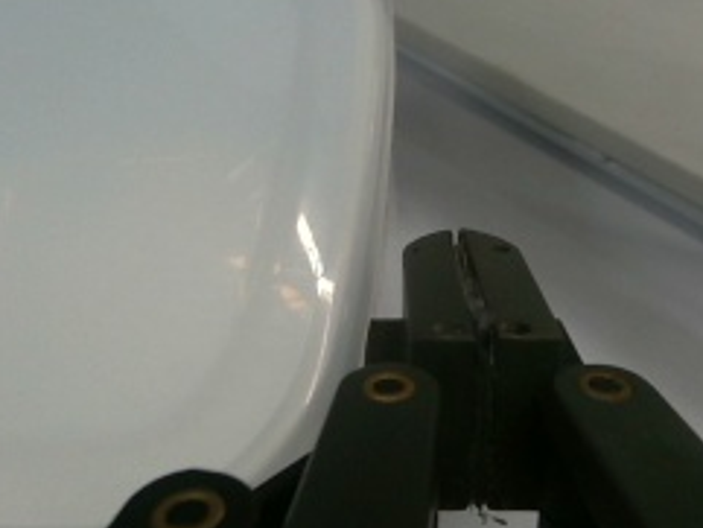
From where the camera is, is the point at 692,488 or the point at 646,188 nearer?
the point at 692,488

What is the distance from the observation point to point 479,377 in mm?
78

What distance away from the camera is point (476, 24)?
17.2 centimetres

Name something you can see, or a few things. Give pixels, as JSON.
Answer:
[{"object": "glossy lid", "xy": [59, 234]}]

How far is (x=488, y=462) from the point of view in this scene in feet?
0.258

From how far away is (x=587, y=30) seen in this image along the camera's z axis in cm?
16.4

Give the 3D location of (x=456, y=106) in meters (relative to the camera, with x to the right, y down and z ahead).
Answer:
(0.030, -0.045, 0.177)

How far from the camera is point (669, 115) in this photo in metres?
0.146

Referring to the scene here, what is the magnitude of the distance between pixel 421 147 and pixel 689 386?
8.9 centimetres

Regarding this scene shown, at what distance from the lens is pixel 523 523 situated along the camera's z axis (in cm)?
12.2

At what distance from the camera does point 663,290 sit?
0.461 feet

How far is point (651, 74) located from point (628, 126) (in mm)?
19

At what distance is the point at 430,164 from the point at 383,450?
0.118m

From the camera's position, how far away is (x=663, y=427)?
0.062m

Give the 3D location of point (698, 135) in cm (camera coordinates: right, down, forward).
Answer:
(8.2, -3.0, 14.2)

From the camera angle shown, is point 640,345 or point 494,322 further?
point 640,345

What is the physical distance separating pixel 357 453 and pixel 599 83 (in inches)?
5.07

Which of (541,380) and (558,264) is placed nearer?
(541,380)
